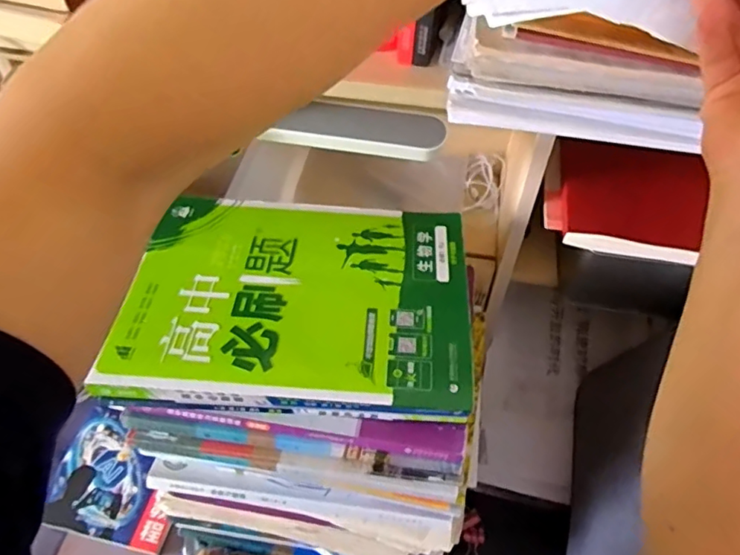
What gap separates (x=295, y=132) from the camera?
45.7 cm

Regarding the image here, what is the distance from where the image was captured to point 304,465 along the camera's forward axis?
480mm

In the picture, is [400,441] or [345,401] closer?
[345,401]

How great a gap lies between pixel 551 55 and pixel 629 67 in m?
0.05

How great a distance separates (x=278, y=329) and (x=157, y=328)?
3.77 inches

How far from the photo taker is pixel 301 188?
63.3 centimetres

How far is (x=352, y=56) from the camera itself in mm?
192

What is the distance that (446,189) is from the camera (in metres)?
0.68

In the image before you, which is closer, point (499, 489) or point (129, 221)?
point (129, 221)

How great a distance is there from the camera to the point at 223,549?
0.64 m

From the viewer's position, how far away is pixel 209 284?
0.47 m

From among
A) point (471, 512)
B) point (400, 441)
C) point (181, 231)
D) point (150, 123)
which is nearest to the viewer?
point (150, 123)

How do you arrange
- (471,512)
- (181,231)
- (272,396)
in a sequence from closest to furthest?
(272,396), (181,231), (471,512)

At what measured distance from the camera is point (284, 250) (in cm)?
49.6

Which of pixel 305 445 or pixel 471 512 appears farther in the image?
pixel 471 512

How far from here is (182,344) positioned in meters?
0.43

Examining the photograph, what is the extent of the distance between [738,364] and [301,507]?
41.3 cm

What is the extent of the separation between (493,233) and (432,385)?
291mm

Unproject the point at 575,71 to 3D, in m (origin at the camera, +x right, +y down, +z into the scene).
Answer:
(0.133, -0.134, 0.355)

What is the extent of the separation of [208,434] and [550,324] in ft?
1.63

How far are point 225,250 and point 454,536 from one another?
34.6 cm

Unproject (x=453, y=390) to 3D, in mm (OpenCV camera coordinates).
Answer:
(63, 85, 414)

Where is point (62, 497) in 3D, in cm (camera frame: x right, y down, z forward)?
(-37.9, 27.1, 67.5)
